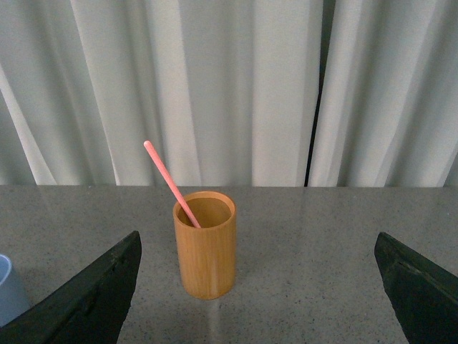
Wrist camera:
How long is a straight line from the fingertips to the blue cup at pixel column 15, row 304 in inches? Leave out the unit. Answer: 14.1
